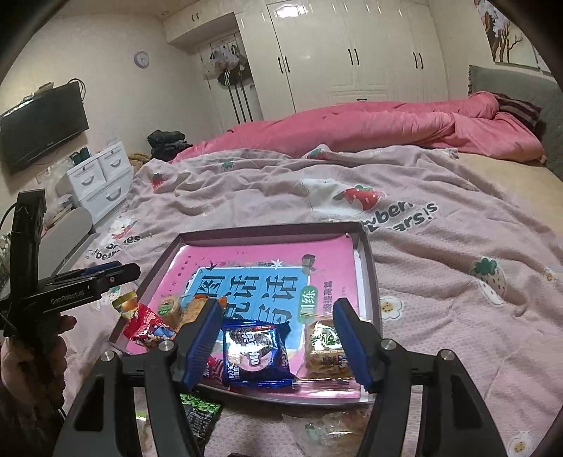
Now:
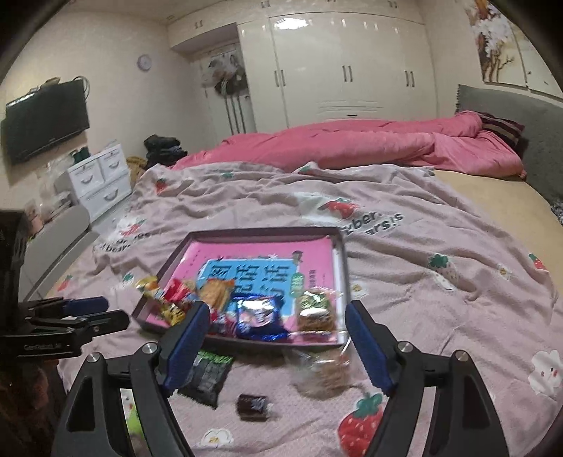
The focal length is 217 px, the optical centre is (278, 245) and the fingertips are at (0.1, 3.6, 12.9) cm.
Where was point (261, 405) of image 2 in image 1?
out of view
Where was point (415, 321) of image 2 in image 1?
[462, 352]
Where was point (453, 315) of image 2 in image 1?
[504, 341]
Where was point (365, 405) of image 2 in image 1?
out of view
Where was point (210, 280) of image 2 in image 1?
[198, 297]
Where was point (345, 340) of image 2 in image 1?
[369, 399]
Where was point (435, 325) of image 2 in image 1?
[485, 357]
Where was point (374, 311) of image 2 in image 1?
[412, 340]
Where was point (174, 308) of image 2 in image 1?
[151, 336]
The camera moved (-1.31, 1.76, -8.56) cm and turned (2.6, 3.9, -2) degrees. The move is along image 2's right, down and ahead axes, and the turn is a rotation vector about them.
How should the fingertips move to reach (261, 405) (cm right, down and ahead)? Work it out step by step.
Match in image 1: out of view, so can't triangulate
Depth by eye ≈ 16.6 cm
Right of the camera ≈ -1.7 cm
Down from the camera ≈ 15.3 cm
Offset = (right, down, depth) - fingertips = (-1.7, 15.3, 16.6) - (0.1, 3.6, 12.9) = (-1.8, 11.7, 3.7) cm
Between the fingers? no
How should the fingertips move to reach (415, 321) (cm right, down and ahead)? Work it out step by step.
Match in image 1: (462, 352)
Lens distortion: too large to triangulate
Depth by eye ≈ 21.5 cm
Right of the camera ≈ 16.7 cm
Down from the camera ≈ 9.2 cm
Offset = (right, down, depth) - fingertips = (16.7, 9.2, 21.5) - (0.1, 3.6, 12.9) = (16.6, 5.6, 8.6) cm
Between the fingers? no
